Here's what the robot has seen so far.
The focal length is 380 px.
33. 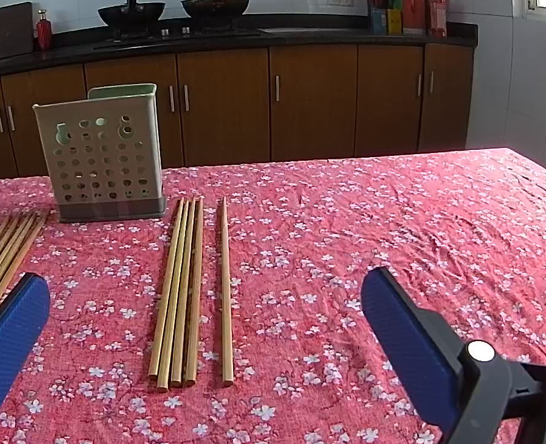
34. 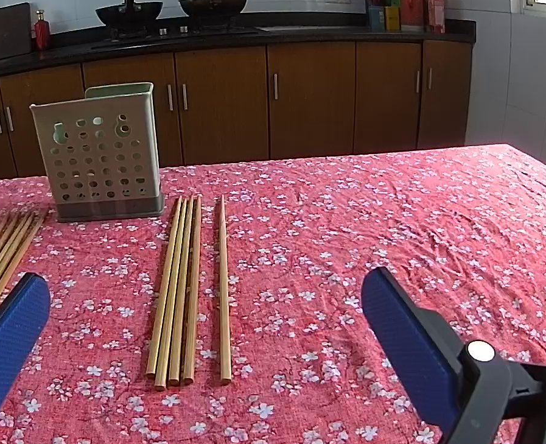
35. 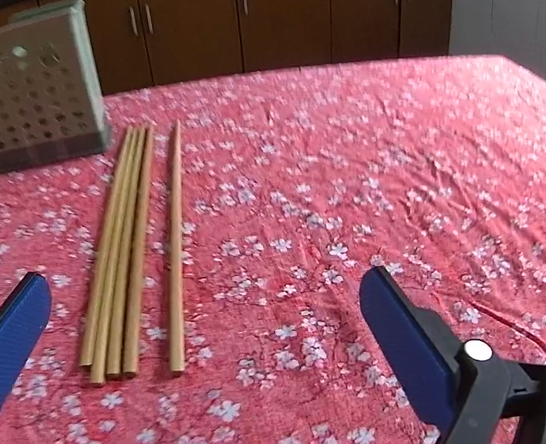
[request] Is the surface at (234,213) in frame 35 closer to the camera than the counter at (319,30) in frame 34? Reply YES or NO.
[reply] YES
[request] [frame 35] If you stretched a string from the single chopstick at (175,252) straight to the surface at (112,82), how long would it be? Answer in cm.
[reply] 133.4 centimeters
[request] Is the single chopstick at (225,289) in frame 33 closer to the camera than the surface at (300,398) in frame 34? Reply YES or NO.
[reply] NO
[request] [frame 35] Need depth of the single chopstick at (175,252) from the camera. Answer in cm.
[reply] 23.4 centimeters
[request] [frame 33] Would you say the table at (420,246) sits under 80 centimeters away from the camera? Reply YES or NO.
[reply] YES
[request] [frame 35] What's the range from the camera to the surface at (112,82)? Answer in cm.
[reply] 130.4 centimeters
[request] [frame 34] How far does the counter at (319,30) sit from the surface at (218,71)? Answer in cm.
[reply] 52.6 centimeters
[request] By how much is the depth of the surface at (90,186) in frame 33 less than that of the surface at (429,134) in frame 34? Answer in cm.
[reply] 145.3 centimeters
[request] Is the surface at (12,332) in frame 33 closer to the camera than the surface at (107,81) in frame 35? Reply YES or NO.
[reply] YES
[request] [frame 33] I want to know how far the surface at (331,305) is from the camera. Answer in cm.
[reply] 29.9 centimeters
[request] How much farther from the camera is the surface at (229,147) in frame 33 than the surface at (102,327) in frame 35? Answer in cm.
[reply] 139.1 centimeters
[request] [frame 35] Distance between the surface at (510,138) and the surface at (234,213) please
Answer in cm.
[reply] 31.0 centimeters
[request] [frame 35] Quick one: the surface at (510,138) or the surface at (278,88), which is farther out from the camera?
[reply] The surface at (278,88)
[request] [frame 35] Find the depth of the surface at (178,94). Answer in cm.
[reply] 41.9 centimeters
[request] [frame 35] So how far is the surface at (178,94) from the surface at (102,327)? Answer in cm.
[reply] 31.4 centimeters
